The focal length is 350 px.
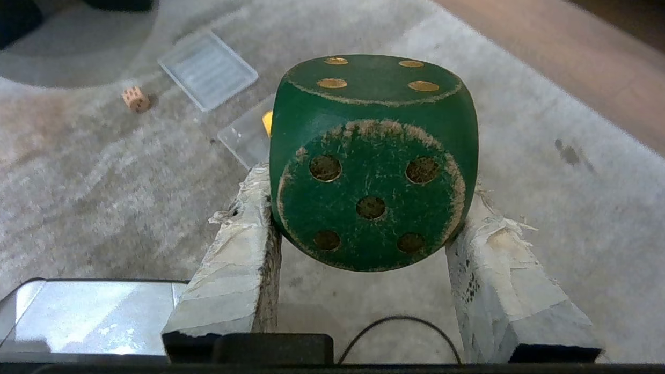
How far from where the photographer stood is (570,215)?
763mm

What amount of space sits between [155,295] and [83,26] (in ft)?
3.64

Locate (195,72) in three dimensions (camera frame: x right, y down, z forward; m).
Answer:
(-0.402, -0.332, 0.988)

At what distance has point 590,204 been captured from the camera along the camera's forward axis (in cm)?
77.5

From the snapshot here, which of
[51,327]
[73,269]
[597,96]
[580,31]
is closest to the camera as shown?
[51,327]

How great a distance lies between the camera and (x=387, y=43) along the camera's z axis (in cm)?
102.2

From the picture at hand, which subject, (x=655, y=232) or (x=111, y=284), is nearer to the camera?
(x=111, y=284)

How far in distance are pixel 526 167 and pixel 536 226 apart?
5.91 inches

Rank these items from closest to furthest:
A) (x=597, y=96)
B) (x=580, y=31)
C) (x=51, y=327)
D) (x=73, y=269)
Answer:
(x=51, y=327)
(x=73, y=269)
(x=597, y=96)
(x=580, y=31)

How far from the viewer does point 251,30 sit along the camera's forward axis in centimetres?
107.0

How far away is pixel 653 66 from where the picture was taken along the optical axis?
96.3cm

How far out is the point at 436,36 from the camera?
1.03m

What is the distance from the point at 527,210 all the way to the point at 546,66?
0.47 metres

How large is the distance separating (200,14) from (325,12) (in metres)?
0.41

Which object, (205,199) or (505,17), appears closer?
(205,199)

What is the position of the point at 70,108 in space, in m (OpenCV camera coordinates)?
(-0.741, -0.223, 0.950)

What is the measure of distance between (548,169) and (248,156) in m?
0.73

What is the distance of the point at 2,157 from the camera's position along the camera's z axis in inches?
34.58

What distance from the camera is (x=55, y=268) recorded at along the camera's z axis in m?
0.74

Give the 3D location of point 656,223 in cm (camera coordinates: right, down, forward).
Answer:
(71.9, 8.1, 75.5)

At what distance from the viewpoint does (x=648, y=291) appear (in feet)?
2.26

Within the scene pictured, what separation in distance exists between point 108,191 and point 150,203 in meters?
0.12

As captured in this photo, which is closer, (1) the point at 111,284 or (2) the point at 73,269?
(1) the point at 111,284
